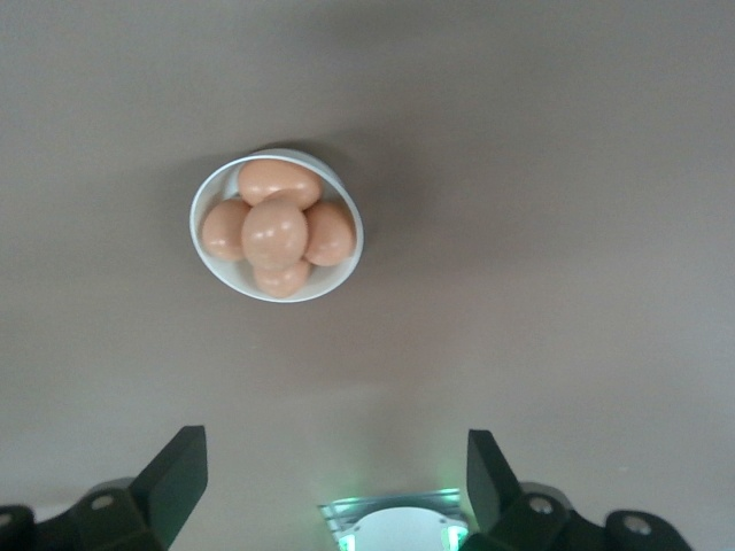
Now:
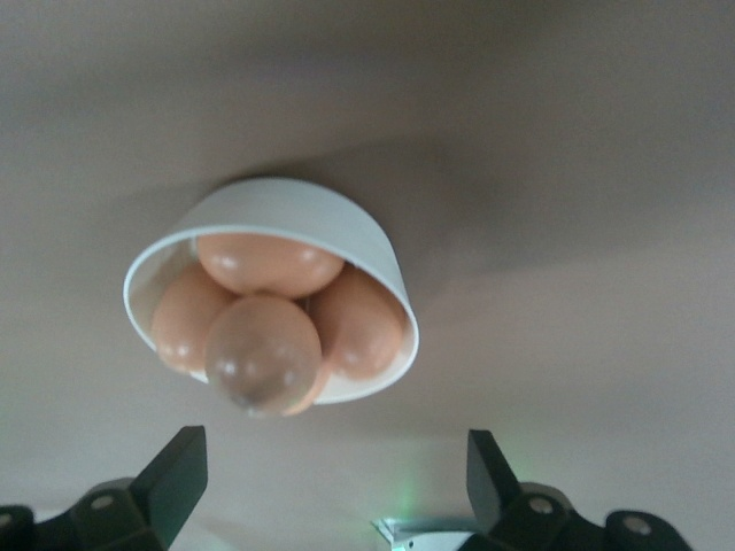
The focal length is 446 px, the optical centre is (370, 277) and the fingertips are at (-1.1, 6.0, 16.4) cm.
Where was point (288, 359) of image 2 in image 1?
[290, 231]
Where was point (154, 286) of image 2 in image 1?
[205, 207]
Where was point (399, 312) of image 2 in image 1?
[351, 227]
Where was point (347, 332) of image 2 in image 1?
[321, 233]
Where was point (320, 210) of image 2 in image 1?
[315, 162]
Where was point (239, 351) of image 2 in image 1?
[265, 224]
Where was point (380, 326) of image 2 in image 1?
[340, 233]
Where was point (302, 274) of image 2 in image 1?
[300, 191]
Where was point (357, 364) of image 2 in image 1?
[325, 251]
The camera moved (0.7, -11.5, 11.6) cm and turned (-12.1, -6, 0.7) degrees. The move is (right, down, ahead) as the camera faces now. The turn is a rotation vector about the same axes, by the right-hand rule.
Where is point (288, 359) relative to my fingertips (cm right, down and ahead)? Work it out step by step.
Same point in image 1: (290, 231)
Lens distortion: small
Corrected for the turn = (290, 231) rotated by (12.1, 6, -0.7) degrees = (334, 134)
Parallax in y = 134 − 359 = -225 px
Pixels from centre = 134 − 277 = -143 px
Depth = (focal length × move down − pixels from centre × move ahead) / parallax = (446 × (-11.5) − (-143) × 11.6) / (-225) = (-5129 − (-1658.8)) / (-225) = -3470.2 / (-225) = 15.4 cm
Right of the camera = (x − centre x) × depth / focal length = (288 − 370) × 15.4 / 446 = -2.8 cm
Down from the camera = (y − centre y) × depth / focal length = (359 − 277) × 15.4 / 446 = 2.8 cm
Offset = (right, down, depth) − fingertips = (-2.8, 2.8, 15.4) − (-1.1, 6.0, 16.4) = (-1.7, -3.2, -1.0) cm
If I closed now, would that point be between the fingertips? no
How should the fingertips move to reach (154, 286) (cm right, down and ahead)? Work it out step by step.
Same point in image 1: (205, 207)
Lens distortion: small
Corrected for the turn = (205, 207) rotated by (12.1, 6, -0.7) degrees = (247, 112)
Parallax in y = 112 − 286 = -174 px
Pixels from centre = 112 − 277 = -165 px
Depth = (focal length × move down − pixels from centre × move ahead) / parallax = (446 × (-11.5) − (-165) × 11.6) / (-174) = (-5129 − (-1914)) / (-174) = -3215 / (-174) = 18.5 cm
Right of the camera = (x − centre x) × depth / focal length = (154 − 370) × 18.5 / 446 = -9.0 cm
Down from the camera = (y − centre y) × depth / focal length = (286 − 277) × 18.5 / 446 = 0.4 cm
Offset = (right, down, depth) − fingertips = (-9.0, 0.4, 18.5) − (-1.1, 6.0, 16.4) = (-7.9, -5.6, 2.1) cm
If I closed now, would that point be between the fingertips? no
